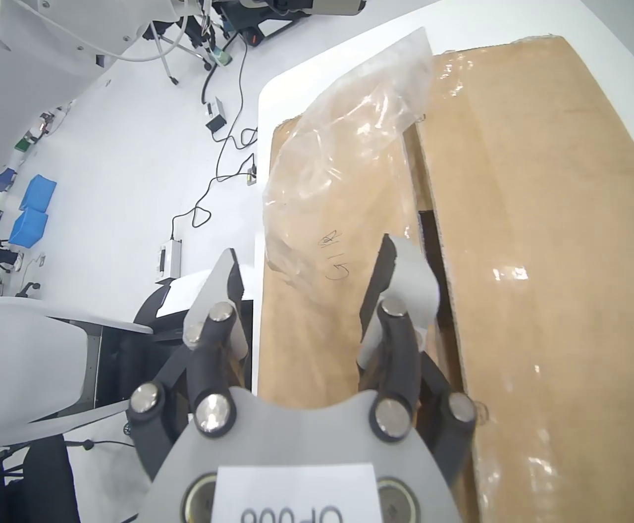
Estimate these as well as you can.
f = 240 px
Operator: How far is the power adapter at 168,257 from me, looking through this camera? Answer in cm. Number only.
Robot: 133.7
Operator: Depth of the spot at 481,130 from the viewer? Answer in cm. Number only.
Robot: 14.8
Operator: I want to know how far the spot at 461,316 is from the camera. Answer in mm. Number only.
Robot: 125
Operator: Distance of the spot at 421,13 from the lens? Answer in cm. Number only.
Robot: 41.4
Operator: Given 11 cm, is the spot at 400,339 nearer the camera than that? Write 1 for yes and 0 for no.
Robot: 1
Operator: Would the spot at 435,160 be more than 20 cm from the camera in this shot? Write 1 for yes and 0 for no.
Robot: 0
